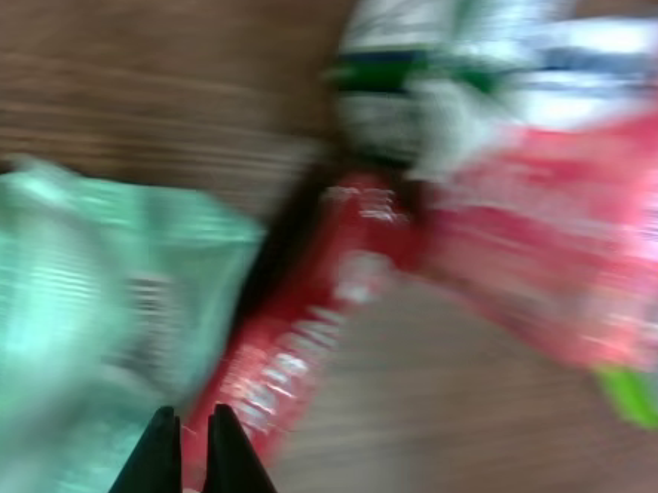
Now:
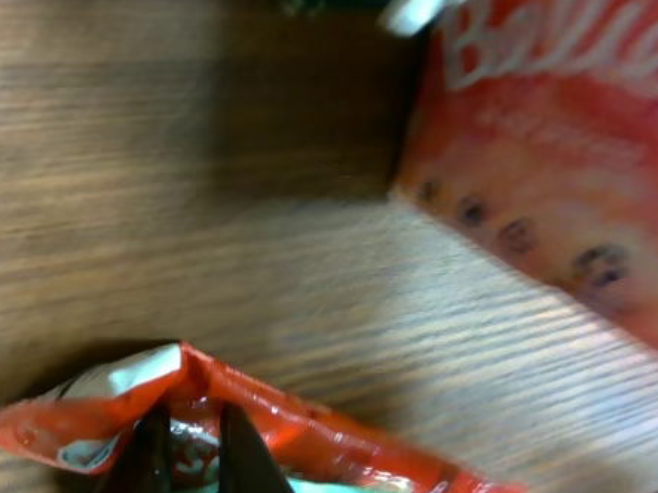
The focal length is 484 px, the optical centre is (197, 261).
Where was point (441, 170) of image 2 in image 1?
[445, 254]
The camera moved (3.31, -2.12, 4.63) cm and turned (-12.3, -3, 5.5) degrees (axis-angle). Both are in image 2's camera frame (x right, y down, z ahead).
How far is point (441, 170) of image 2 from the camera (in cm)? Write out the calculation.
In image 1: (445, 254)
Lens distortion: small
With the camera's turn undone = (445, 254) rotated by (12.3, 3, -5.5) degrees = (480, 120)
Shift in y = 120 − 170 = -50 px
Pixels from centre = 120 − 261 = -141 px
Depth = (focal length × move down − pixels from centre × move ahead) ÷ shift = (484 × (-2.12) − (-141) × 4.63) ÷ (-50) = (-1026.08 − (-652.83)) ÷ (-50) = -373.25 ÷ (-50) = 7.5 cm
